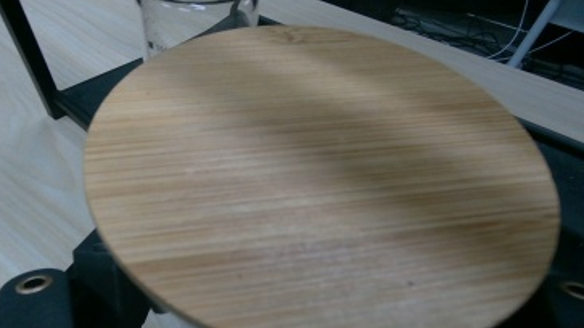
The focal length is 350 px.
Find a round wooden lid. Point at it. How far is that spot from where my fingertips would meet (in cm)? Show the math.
Where the fingertips would meet: pixel (274, 208), depth ≈ 11.2 cm
Round wooden lid: pixel (320, 188), depth ≈ 6.6 cm
Forward = object depth - fingertip depth = 6.6 - 11.2 = -4.6 cm
Right of the fingertips ≈ 0.5 cm
Down from the fingertips ≈ -0.6 cm
Total distance = √(forward² + right² + down²) = √((-4.6)² + 0.5² + (-0.6)²) = 4.7 cm
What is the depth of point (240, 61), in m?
0.089
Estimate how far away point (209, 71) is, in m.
0.086
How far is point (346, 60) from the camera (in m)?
0.092
